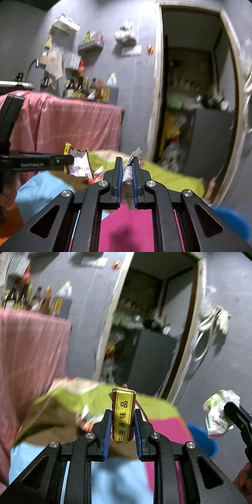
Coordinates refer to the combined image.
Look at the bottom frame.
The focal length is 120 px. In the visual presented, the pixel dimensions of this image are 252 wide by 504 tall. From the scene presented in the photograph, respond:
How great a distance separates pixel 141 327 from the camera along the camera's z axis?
1467mm

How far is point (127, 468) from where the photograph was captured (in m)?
0.173

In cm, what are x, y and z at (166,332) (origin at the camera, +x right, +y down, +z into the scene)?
(55.8, -62.6, 148.0)

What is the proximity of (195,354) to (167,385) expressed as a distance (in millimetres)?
421

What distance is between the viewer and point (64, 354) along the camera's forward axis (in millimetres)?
582

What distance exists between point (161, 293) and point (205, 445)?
2.290 meters

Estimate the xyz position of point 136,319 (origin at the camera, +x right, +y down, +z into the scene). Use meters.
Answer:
(0.193, -1.027, 1.918)

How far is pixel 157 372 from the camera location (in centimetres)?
135.9

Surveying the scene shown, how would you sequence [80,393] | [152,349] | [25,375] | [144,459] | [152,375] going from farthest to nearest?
[152,375]
[152,349]
[80,393]
[25,375]
[144,459]

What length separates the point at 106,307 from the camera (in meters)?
0.671

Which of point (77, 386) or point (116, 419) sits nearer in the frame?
point (116, 419)

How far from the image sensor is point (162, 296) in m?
1.708

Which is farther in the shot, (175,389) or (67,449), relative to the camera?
(175,389)

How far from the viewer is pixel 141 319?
194.0cm

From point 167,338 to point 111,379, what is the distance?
93.8 cm

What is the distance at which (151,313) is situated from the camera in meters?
1.921

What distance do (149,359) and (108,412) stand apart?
48.06 inches
